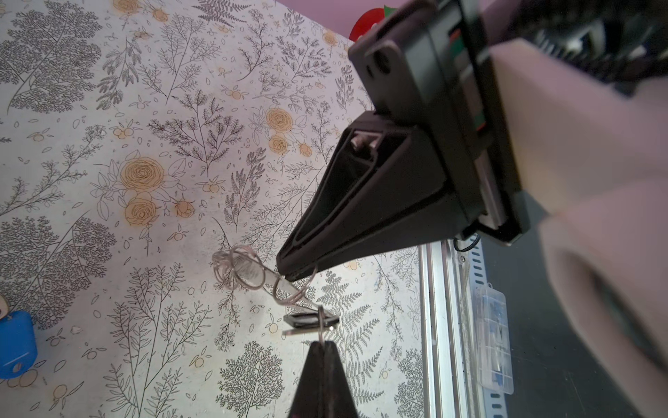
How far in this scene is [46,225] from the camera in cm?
21.3

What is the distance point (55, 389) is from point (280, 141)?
1.016 ft

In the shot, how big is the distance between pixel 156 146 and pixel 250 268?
170 millimetres

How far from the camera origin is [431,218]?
9.1 cm

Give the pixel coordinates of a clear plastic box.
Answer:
[493,340]

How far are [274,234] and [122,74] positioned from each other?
0.257 metres

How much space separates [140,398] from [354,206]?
0.249 m

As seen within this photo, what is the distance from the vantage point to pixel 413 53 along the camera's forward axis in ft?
0.215

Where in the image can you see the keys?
(310, 320)

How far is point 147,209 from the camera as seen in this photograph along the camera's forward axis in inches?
9.66

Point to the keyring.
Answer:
(242,267)

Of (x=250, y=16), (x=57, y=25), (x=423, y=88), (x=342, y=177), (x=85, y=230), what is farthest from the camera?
(x=250, y=16)

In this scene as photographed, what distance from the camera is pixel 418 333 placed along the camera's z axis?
31.2 cm

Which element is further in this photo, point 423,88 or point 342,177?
point 342,177

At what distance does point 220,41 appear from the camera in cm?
35.0

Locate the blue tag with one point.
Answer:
[16, 344]

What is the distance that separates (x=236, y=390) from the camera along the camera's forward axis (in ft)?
0.733

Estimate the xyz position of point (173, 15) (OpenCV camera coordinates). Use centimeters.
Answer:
(-21.6, -27.3, 33.5)

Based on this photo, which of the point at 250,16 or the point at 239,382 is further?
the point at 250,16

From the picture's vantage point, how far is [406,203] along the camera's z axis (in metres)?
0.088

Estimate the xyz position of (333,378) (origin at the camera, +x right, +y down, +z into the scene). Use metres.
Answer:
(0.003, 0.046, 0.072)
